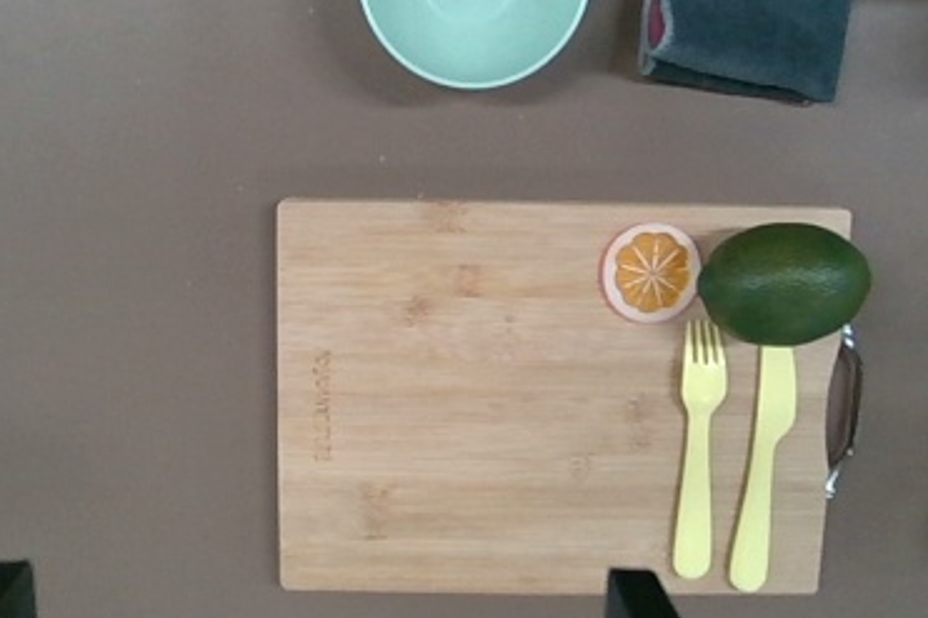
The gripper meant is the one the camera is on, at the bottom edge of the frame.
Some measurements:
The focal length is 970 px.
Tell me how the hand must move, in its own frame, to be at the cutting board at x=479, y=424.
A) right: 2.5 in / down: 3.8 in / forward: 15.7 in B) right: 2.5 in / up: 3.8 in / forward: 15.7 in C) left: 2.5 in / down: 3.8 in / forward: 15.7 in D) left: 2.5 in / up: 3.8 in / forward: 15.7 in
A) right: 2.5 in / down: 3.8 in / forward: 15.7 in
